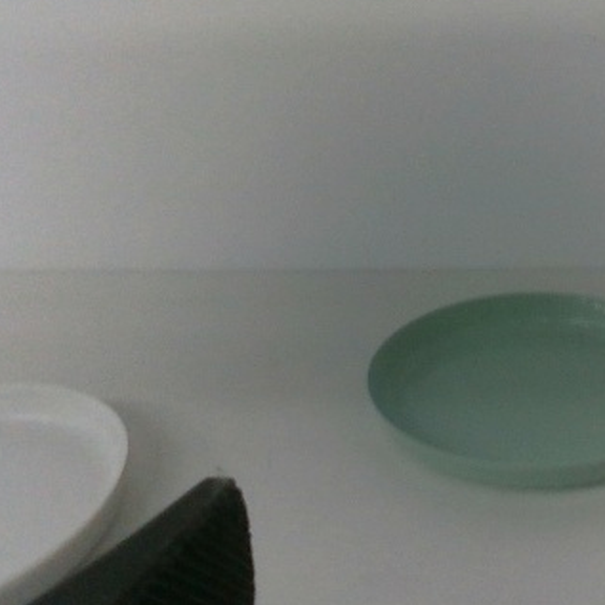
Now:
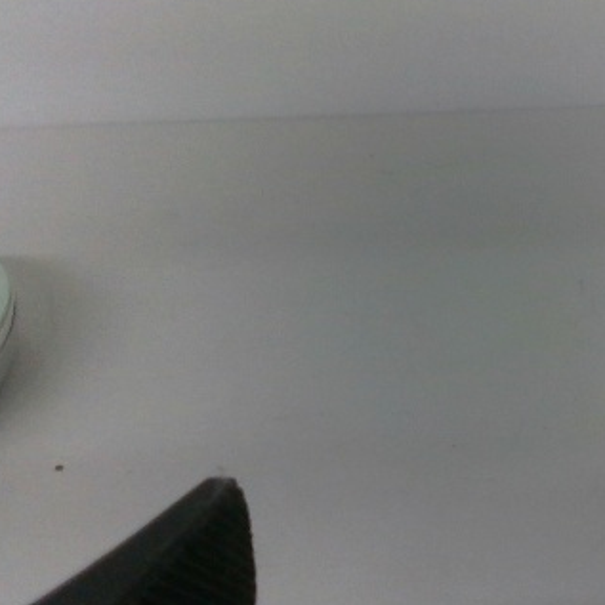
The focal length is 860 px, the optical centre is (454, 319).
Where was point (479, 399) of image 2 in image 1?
[563, 572]
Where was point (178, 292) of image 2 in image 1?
[273, 445]
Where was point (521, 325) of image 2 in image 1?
[603, 495]
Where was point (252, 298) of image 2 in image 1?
[343, 454]
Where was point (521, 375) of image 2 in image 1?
[604, 547]
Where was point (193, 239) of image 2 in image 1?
[289, 392]
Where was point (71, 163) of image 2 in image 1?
[179, 312]
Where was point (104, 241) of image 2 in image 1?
[206, 390]
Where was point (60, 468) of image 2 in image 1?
out of view
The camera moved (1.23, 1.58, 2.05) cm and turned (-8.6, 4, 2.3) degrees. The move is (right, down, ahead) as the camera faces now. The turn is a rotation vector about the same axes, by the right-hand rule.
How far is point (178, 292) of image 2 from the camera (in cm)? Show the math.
In image 1: (273, 445)
Lens distortion: small
With the camera's turn undone = (273, 445) rotated by (8.6, -4, -2.3) degrees = (214, 324)
Shift in x = 214 - 178 = 36 px
Pixels from centre = 214 - 454 = -240 px
Depth = (focal length × move right - pixels from centre × move ahead) / shift = (860 × 1.23 - (-240) × 2.05) / 36 = (1057.8 - (-492)) / 36 = 1549.8 / 36 = 43.0 cm
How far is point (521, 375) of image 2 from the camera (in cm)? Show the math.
In image 1: (604, 547)
Lens distortion: small
With the camera's turn undone = (604, 547) rotated by (8.6, -4, -2.3) degrees = (546, 407)
Shift in y = 407 - 375 = 32 px
Pixels from centre = 407 - 319 = 88 px
Depth = (focal length × move down - pixels from centre × move ahead) / shift = (860 × 1.58 - 88 × 2.05) / 32 = (1358.8 - 180.4) / 32 = 1178.4 / 32 = 36.8 cm
